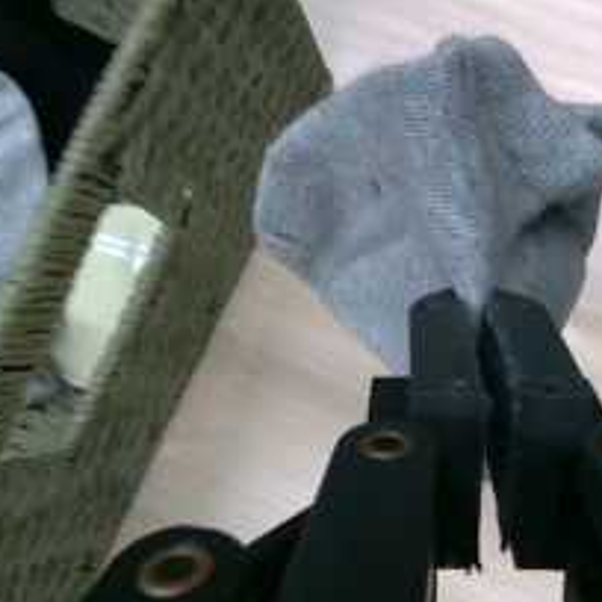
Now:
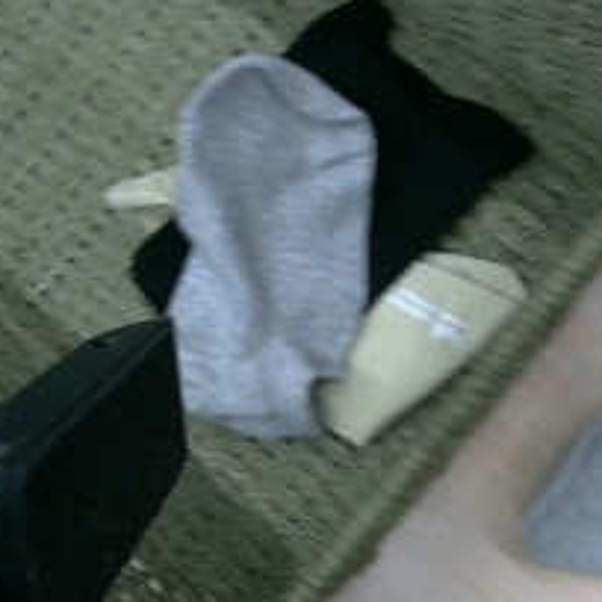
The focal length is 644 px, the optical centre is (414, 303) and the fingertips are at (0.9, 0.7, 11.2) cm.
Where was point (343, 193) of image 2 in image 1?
[12, 156]
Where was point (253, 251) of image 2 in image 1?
out of view
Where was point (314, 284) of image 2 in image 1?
out of view
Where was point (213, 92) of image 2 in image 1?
out of view
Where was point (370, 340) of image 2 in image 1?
[80, 290]
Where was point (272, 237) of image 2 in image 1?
out of view
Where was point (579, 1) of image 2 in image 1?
out of view
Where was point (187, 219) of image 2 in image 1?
out of view
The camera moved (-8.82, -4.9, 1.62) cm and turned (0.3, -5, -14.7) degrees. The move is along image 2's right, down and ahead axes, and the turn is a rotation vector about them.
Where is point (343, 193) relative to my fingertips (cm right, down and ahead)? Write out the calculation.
Same point in image 1: (12, 156)
Lens distortion: small
With the camera's turn undone = (12, 156) rotated by (-0.3, 5, 14.7) degrees = (133, 80)
Disparity in x = 133 - 343 = -210 px
Pixels from centre = 133 - 414 = -281 px
Depth = (focal length * move right - pixels from centre * move ahead) / disparity = (644 * (-8.82) - (-281) * 1.62) / (-210) = (-5680.08 - (-455.22)) / (-210) = -5224.86 / (-210) = 24.9 cm
Right of the camera = (x - centre x) * depth / focal length = (343 - 414) * 24.9 / 644 = -2.7 cm
Down from the camera = (y - centre y) * depth / focal length = (193 - 303) * 24.9 / 644 = -4.3 cm
Offset = (right, down, depth) - fingertips = (-2.7, -4.3, 24.9) - (0.9, 0.7, 11.2) = (-3.6, -5.0, 13.7) cm
Would the fingertips close on that exact spot? no
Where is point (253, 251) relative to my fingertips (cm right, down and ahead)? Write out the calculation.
Same point in image 1: out of view, so can't triangulate
Depth by eye: about 22.3 cm
Right of the camera = (x - centre x) * depth / focal length = (253 - 414) * 22.3 / 644 = -5.6 cm
Down from the camera = (y - centre y) * depth / focal length = (251 - 303) * 22.3 / 644 = -1.8 cm
Offset = (right, down, depth) - fingertips = (-5.6, -1.8, 22.3) - (0.9, 0.7, 11.2) = (-6.5, -2.5, 11.1) cm
Would the fingertips close on that exact spot? no
